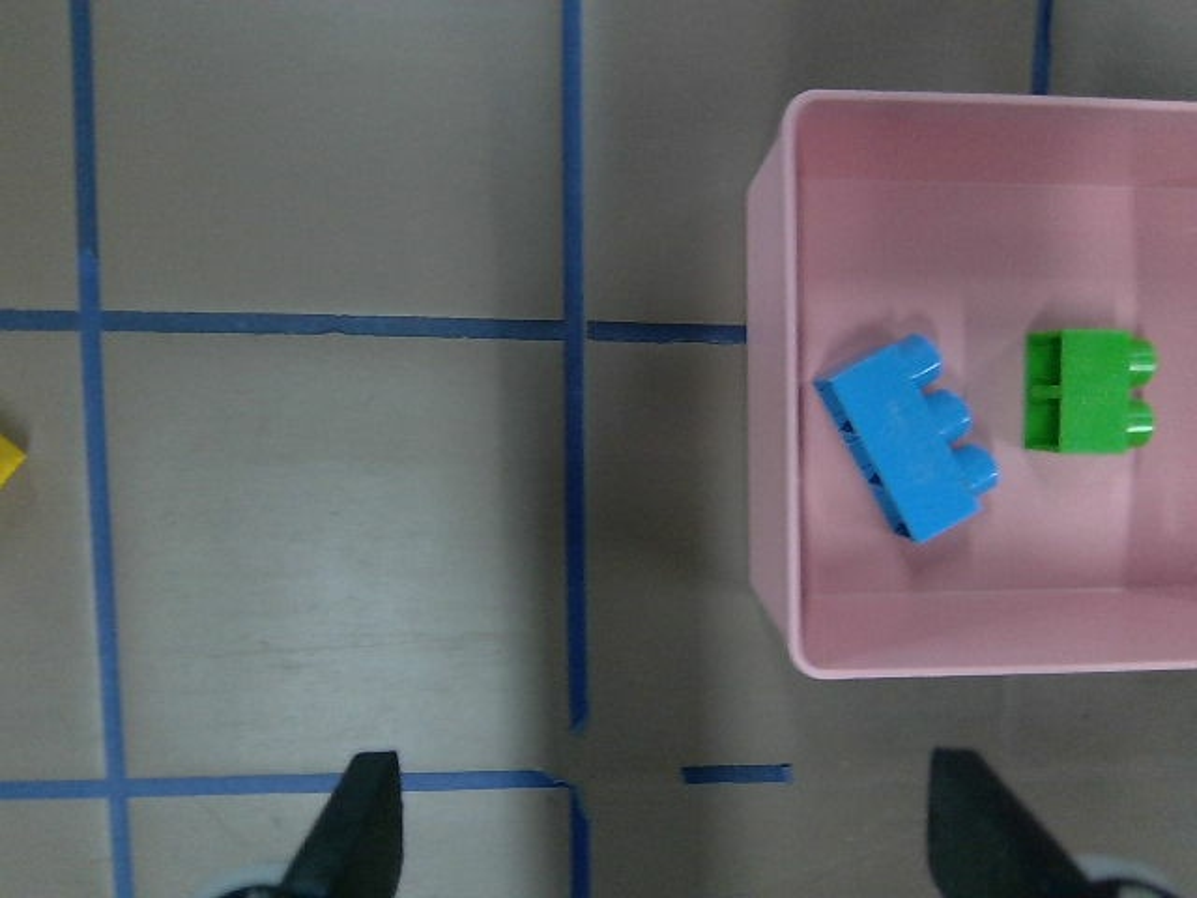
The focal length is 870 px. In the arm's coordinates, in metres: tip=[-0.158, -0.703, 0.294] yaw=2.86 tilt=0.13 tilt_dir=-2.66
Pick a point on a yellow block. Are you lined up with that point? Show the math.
Yellow block: at (10, 457)
Going straight down, the gripper lands at: (580, 548)
Gap right in the image ~ -0.282 m
Gap up in the image ~ 0.055 m
Image right, in the arm's axes = (cos(yaw), sin(yaw)) = (cos(2.86), sin(2.86)) = (-0.961, 0.278)
Image up, in the arm's axes = (-sin(yaw), cos(yaw)) = (-0.278, -0.961)
Move = gap right * image right + gap up * image up = -0.282 * (-0.961, 0.278) + 0.055 * (-0.278, -0.961) = (0.256, -0.131) m
New position = tip + move = (-0.158, -0.703) + (0.256, -0.131) = (0.098, -0.834) m
Distance to move = sqrt(0.256**2 + (-0.131)**2) = 0.288 m
Lined up (within 0.02 m)? 0.288 >= 0.02, so no
